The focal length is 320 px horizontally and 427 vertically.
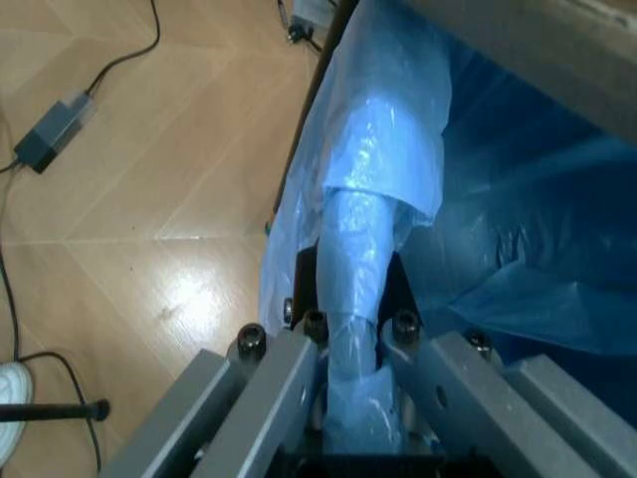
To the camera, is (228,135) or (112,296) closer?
(112,296)

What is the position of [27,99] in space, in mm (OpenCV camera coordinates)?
(-687, -248, 755)

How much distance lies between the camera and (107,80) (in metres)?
0.81

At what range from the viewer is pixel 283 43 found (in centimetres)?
93.3

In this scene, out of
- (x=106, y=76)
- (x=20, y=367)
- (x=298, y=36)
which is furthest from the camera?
(x=298, y=36)

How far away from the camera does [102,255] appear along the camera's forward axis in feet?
2.42

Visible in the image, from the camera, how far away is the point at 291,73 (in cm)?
92.3

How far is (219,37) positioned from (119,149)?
0.35 meters

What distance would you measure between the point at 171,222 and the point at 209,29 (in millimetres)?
423

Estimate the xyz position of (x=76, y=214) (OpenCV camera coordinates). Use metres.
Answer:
(-0.559, -0.042, 0.738)

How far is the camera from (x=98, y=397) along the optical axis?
0.69 metres

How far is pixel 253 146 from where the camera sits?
86.1 centimetres

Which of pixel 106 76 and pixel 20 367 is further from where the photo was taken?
pixel 106 76

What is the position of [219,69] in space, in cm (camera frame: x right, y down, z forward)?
(-26.7, -34.7, 87.5)

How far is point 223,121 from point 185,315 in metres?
0.39

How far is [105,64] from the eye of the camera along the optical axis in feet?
2.65

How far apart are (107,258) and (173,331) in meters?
0.20

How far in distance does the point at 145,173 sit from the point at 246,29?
41.3cm

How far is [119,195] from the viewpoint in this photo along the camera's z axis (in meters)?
0.77

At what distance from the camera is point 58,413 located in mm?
581

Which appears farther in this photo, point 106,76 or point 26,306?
point 106,76

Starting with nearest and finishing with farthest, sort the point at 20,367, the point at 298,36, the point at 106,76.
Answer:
the point at 20,367
the point at 106,76
the point at 298,36

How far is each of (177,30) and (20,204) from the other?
0.49m
